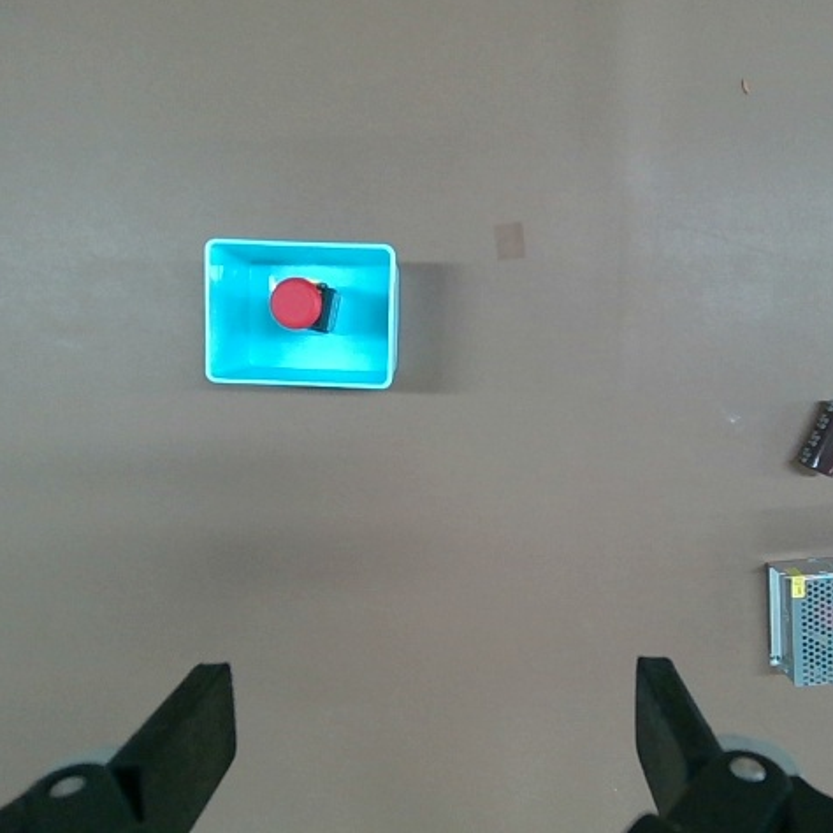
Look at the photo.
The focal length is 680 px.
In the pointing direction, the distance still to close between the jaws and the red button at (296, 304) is 14 in.
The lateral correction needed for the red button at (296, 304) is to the left.
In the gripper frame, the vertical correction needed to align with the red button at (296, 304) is 5 in up.
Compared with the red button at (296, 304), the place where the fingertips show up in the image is lower.
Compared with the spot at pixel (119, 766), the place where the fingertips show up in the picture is higher.
